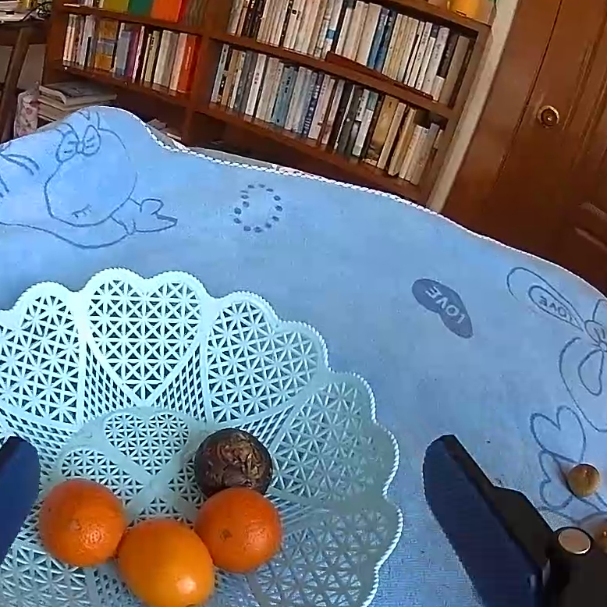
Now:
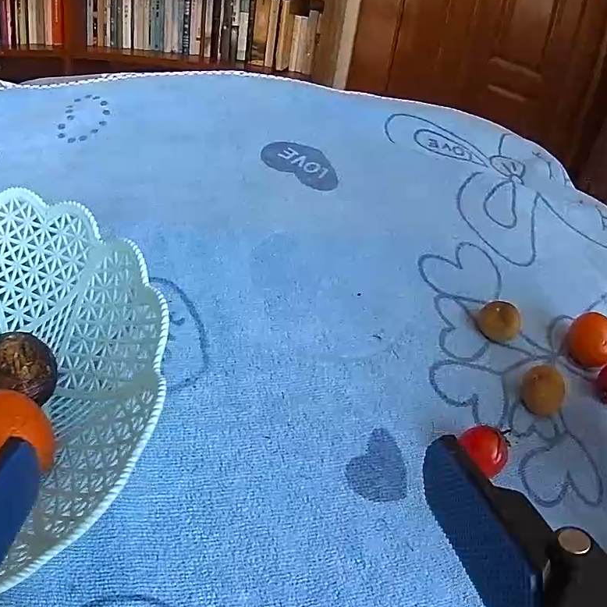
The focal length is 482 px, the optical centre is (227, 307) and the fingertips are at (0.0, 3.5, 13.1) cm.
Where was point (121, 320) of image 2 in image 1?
[339, 442]
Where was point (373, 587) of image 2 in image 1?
out of view
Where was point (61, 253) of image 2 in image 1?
[282, 365]
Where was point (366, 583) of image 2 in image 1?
out of view
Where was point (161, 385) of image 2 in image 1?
[396, 513]
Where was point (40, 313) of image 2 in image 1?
[250, 412]
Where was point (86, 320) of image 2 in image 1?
[299, 431]
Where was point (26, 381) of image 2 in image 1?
[254, 479]
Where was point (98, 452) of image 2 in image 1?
[318, 552]
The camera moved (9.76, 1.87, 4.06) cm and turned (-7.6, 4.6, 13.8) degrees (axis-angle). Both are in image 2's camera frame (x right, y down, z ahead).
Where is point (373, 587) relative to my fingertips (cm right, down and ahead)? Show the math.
In image 1: out of view, so can't triangulate
Depth by eye ≈ 16.1 cm
Right of the camera ≈ 5.8 cm
Down from the camera ≈ 11.1 cm
From the fingertips = (right, down, depth) - fingertips = (5.8, 11.1, 16.1) - (0.0, 3.5, 13.1) = (5.8, 7.6, 3.0) cm
Between the fingers? no
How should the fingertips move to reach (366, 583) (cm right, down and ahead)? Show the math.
In image 1: out of view, so can't triangulate
Depth by eye ≈ 16.2 cm
Right of the camera ≈ 5.5 cm
Down from the camera ≈ 10.9 cm
From the fingertips = (right, down, depth) - fingertips = (5.5, 10.9, 16.2) - (0.0, 3.5, 13.1) = (5.5, 7.4, 3.1) cm
Between the fingers? no
